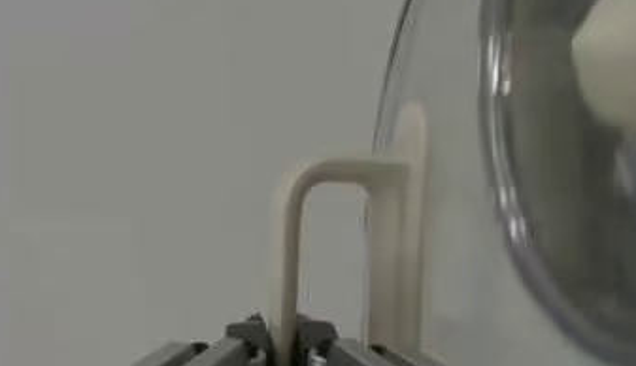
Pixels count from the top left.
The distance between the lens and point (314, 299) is 54 centimeters.
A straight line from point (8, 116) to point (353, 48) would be 31 centimeters long.
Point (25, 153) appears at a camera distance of 52 centimeters.
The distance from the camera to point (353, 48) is 55 centimeters.
